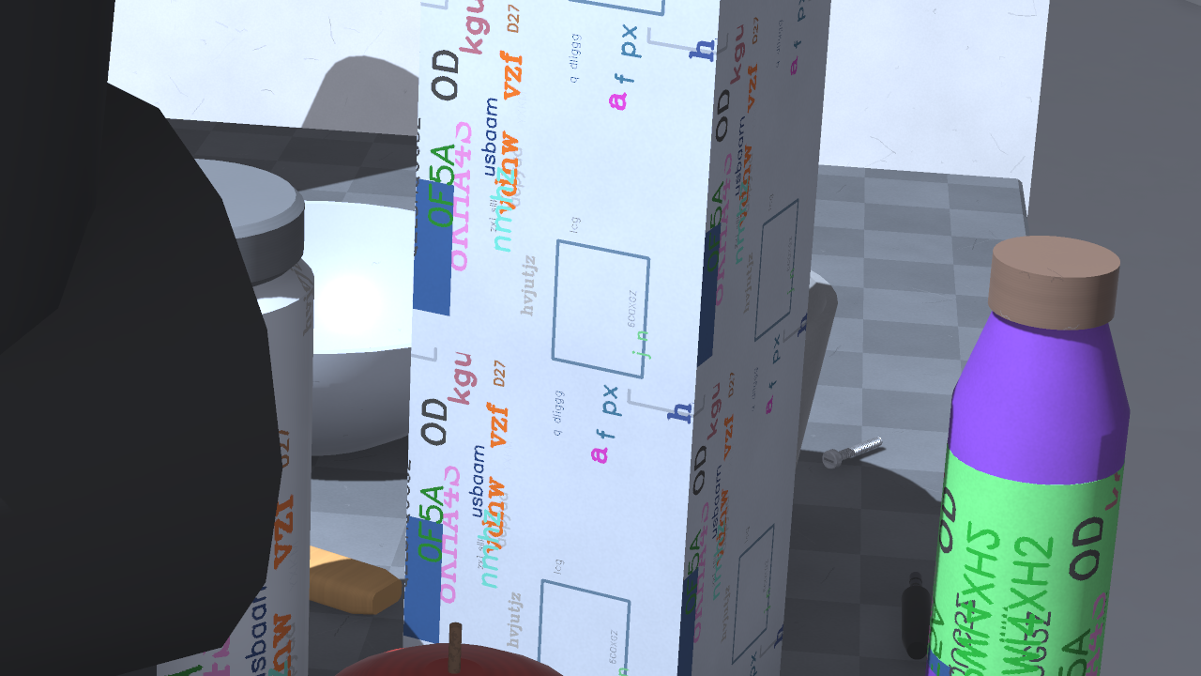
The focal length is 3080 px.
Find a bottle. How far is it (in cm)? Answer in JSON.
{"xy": [1033, 471], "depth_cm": 72.4}
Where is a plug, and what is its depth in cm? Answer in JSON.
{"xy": [916, 617], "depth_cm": 80.5}
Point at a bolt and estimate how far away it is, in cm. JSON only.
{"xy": [837, 456], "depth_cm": 91.2}
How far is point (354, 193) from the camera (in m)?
1.137
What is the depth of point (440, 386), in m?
0.710
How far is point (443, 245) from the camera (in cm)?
69.8
